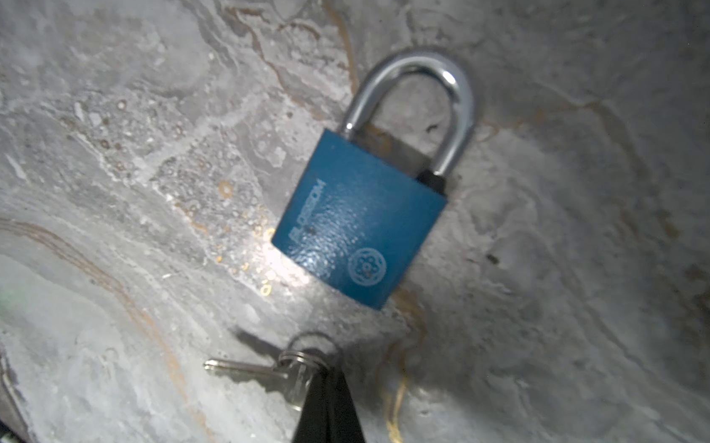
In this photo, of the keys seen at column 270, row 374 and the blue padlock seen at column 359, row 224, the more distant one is the keys.
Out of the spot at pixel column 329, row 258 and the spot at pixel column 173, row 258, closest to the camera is the spot at pixel column 329, row 258.
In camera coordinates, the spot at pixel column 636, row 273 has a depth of 8.4 cm.
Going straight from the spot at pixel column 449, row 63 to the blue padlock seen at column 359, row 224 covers 4.4 cm.
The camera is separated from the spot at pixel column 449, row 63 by 7.4 cm.
